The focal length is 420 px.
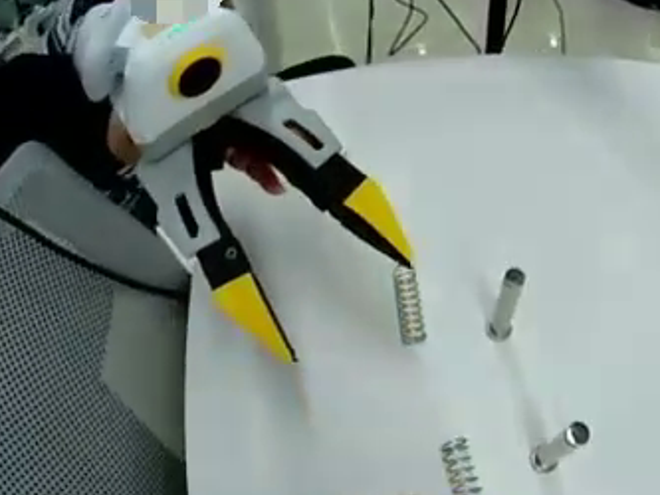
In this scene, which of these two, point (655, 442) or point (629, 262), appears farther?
point (629, 262)

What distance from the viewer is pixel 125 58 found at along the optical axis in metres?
0.16

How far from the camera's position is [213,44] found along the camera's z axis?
166 mm

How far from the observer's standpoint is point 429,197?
0.34 metres

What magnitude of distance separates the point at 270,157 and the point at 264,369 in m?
0.13

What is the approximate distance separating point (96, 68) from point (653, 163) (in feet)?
1.52

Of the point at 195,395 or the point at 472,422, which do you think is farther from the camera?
the point at 195,395

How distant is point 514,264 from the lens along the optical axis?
28.0 centimetres

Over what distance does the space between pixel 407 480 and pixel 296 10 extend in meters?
2.95

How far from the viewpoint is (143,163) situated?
20.6 centimetres

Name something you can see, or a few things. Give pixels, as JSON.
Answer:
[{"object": "grey mesh chair", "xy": [44, 454]}]

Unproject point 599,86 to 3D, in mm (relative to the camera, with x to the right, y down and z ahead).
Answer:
(333, -230, 438)

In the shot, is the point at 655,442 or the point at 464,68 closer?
the point at 655,442

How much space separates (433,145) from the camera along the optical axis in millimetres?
385

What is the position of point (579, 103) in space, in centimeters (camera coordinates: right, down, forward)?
(28.0, -18.4, 41.2)

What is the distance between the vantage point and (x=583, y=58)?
493 mm

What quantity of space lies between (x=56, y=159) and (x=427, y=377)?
287 millimetres

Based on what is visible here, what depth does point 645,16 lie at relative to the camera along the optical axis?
8.731 ft
